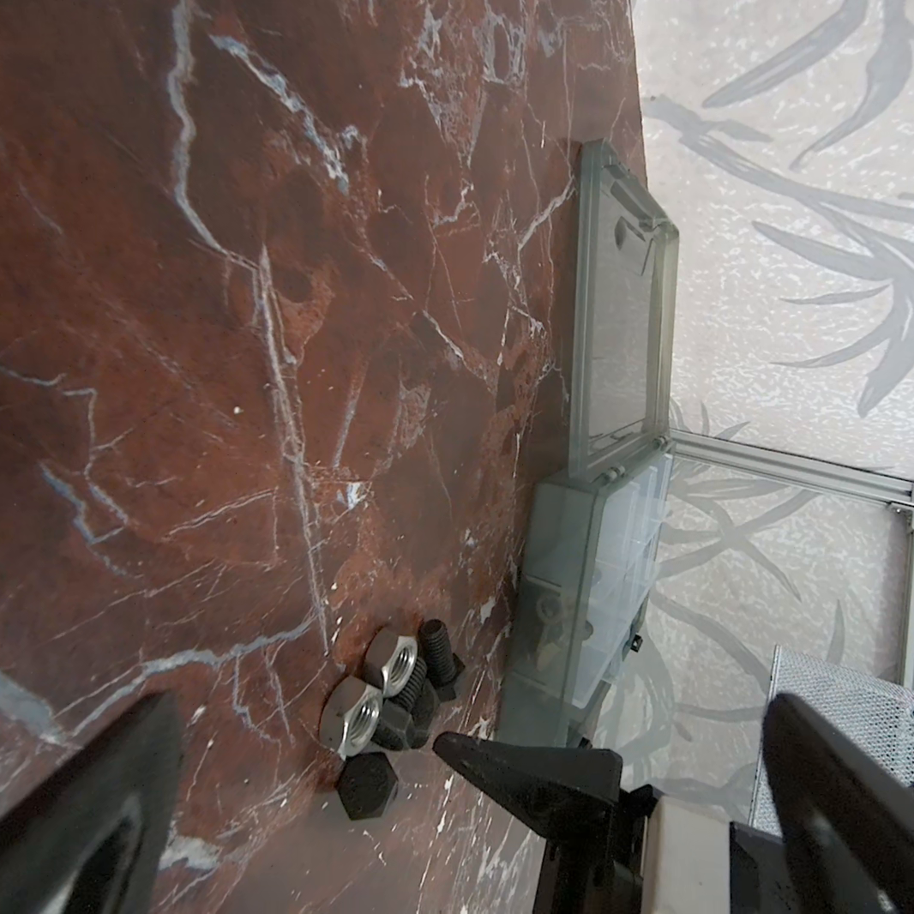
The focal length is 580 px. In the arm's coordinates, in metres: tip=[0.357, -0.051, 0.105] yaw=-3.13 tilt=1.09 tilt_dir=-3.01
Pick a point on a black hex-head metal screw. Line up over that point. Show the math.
Black hex-head metal screw: at (368, 787)
Spot straight below the gripper: (109, 559)
Error right in the image ≈ 0.067 m
Error up in the image ≈ -0.142 m
Image right, in the arm's axes = (cos(yaw), sin(yaw)) = (cos(-3.13), sin(-3.13)) = (-1.000, -0.012)
Image up, in the arm's axes = (-sin(yaw), cos(yaw)) = (0.012, -1.000)
Move = error right · image right + error up · image up = 0.067 · (-1.000, -0.012) + (-0.142) · (0.012, -1.000) = (-0.069, 0.141) m
Goal = tip + move = (0.357, -0.051) + (-0.069, 0.141) = (0.288, 0.090) m
Distance to move = √((-0.069)² + 0.141²) = 0.157 m
Lined up already (within 0.02 m)? 0.157 ≥ 0.02, so no
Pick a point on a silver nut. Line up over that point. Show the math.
Silver nut: at (351, 715)
Spot straight below the gripper: (109, 559)
Error right in the image ≈ 0.064 m
Error up in the image ≈ -0.103 m
Image right, in the arm's axes = (cos(yaw), sin(yaw)) = (cos(-3.13), sin(-3.13)) = (-1.000, -0.012)
Image up, in the arm's axes = (-sin(yaw), cos(yaw)) = (0.012, -1.000)
Move = error right · image right + error up · image up = 0.064 · (-1.000, -0.012) + (-0.103) · (0.012, -1.000) = (-0.065, 0.102) m
Goal = tip + move = (0.357, -0.051) + (-0.065, 0.102) = (0.292, 0.051) m
Distance to move = √((-0.065)² + 0.102²) = 0.121 m
Lined up already (within 0.02 m)? 0.121 ≥ 0.02, so no
